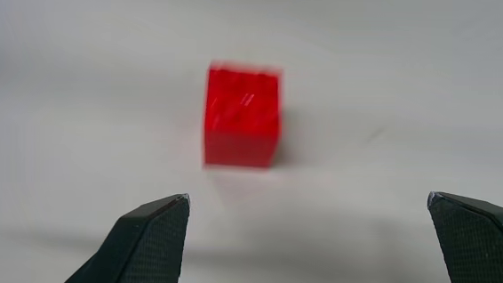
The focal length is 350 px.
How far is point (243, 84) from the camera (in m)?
0.145
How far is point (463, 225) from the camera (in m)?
0.083
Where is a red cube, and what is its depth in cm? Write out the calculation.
Pixel: (243, 116)
Opposite edges: (240, 167), (245, 67)
Span in the image = sqrt((245 - 240)^2 + (167 - 67)^2) = 100 px
Real span: about 4.3 cm
Depth = focal length * real span / span in the image = 350 * 4.3 / 100 = 15.1 cm
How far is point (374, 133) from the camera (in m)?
0.183
